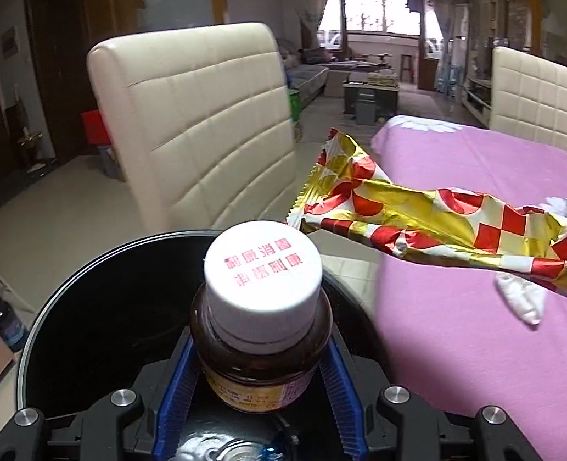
The surface at (317, 122) has a depth from the camera of 323 centimeters.
In the comparison between the surface at (440, 127) and the surface at (349, 125), the closer to the camera is the surface at (440, 127).
A string stretched from the surface at (349, 125) to the surface at (228, 142) would measure 297 centimeters.
The Euclidean distance from the surface at (228, 368) to the surface at (318, 138) measures 292 centimeters.
Between the surface at (318, 138) and the surface at (68, 389), the object deeper in the scene is the surface at (318, 138).
The surface at (228, 142) lies at roughly 44 centimeters from the camera.
The distance from the surface at (68, 389) to the surface at (440, 127) is 69 centimeters.
